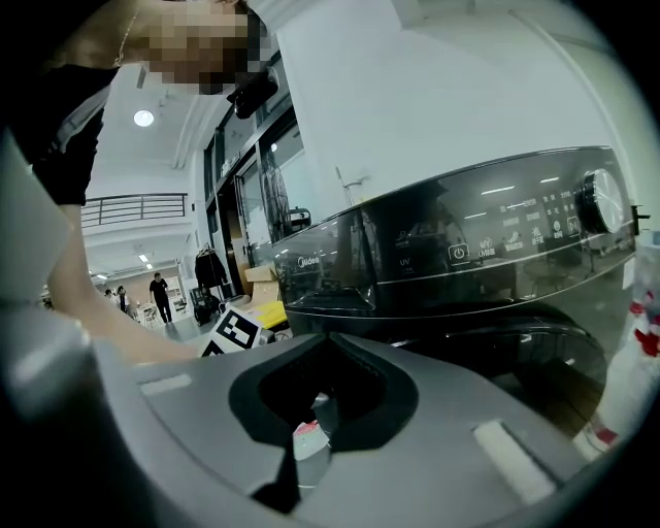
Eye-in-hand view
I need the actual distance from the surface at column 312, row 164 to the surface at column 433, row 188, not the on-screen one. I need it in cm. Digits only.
115.1
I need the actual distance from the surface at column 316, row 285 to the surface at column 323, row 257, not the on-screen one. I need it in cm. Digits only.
4.7
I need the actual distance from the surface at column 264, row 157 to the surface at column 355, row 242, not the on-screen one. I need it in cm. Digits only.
227.7
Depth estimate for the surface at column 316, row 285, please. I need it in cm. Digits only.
23.2
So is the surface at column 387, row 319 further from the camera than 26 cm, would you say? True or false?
false
